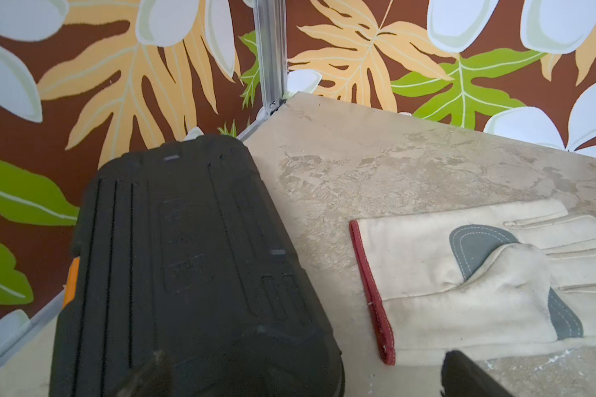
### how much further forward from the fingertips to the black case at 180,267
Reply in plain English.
Counting only the direction the gripper points, the black case at 180,267 is ahead of the jaw tips by 0.075 m.

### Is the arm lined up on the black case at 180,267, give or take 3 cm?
nope

